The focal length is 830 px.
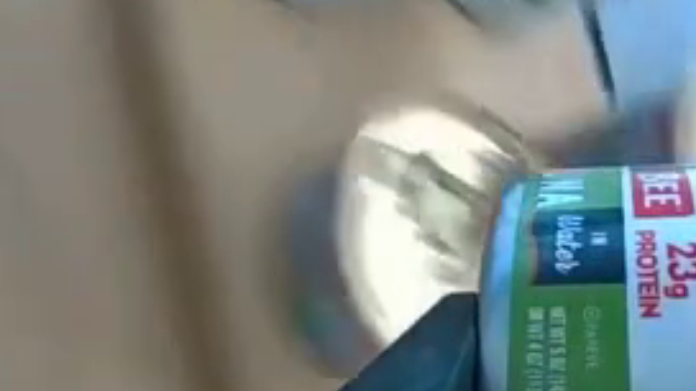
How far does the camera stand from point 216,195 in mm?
242

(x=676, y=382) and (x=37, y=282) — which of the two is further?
(x=37, y=282)

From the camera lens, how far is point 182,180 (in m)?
0.242

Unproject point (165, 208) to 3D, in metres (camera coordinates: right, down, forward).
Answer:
(-0.055, 0.004, 0.281)

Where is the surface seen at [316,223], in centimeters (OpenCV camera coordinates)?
(-0.8, 0.8, 24.3)

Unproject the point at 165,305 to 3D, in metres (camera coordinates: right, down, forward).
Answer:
(-0.054, 0.034, 0.274)

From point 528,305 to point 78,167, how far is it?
0.208m

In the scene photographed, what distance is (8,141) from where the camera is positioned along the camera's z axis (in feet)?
0.850

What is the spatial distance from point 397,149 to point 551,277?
0.146 meters

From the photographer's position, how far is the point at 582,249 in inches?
3.45

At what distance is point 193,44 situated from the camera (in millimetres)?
247

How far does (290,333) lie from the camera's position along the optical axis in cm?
24.5

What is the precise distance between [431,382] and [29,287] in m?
0.199

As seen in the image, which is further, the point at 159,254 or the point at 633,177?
the point at 159,254

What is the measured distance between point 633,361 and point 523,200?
0.085 feet

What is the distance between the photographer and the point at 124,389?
0.262 m

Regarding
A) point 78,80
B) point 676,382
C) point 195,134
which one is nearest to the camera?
point 676,382

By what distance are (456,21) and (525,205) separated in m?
0.229

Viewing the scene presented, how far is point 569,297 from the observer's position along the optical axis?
0.084 meters

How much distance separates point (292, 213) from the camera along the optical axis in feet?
0.832

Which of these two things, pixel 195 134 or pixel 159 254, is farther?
pixel 159 254

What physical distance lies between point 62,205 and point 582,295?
8.16 inches

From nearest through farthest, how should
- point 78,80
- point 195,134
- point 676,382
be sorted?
point 676,382, point 195,134, point 78,80
